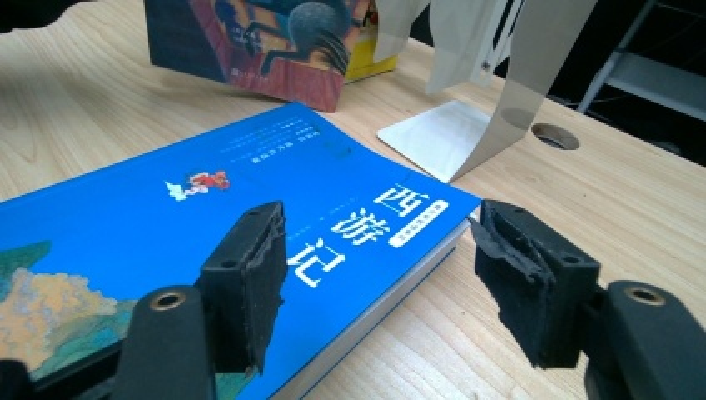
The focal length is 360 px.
<question>Is the point at (452, 187) nearer the camera than the point at (182, 85) is? Answer in JSON.</question>
<answer>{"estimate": true}</answer>
<question>Estimate depth: the point at (695, 134). In m, please. Answer in JSON.</question>
<answer>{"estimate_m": 1.649}</answer>
<question>checking depth order, the point at (403, 127) or the point at (640, 99) nearer the camera? Answer in JSON.</question>
<answer>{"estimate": "point at (403, 127)"}</answer>
<question>Where along the depth axis is the point at (77, 37), counting from the camera (m)? Answer in JSON.</question>
<answer>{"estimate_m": 0.393}</answer>
<question>Checking: how far is the point at (490, 214) from my camera right now (m)? Answer in JSON.</question>
<answer>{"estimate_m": 0.096}</answer>
<question>How far is the point at (640, 99) from the point at (695, 134) (m)? Answer in JSON.</question>
<answer>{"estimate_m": 0.276}</answer>
